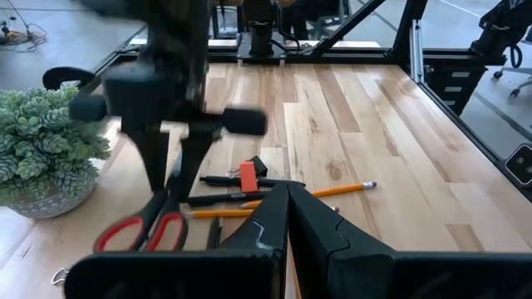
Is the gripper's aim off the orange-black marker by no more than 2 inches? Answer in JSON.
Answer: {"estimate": false}
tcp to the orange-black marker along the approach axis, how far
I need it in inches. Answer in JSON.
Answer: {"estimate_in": 9.2}
